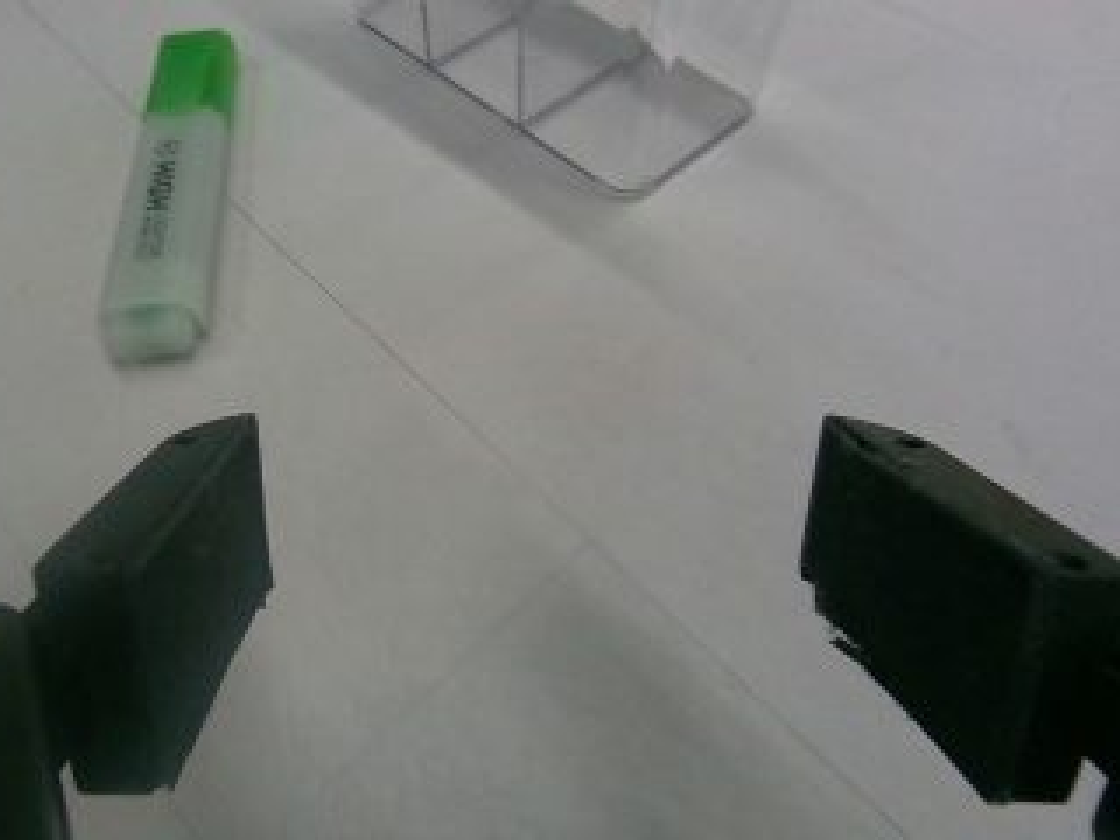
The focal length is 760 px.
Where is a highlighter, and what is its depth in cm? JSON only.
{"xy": [166, 194], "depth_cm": 19.8}
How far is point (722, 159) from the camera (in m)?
0.22
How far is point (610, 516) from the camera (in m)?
0.16
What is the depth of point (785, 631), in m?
0.15
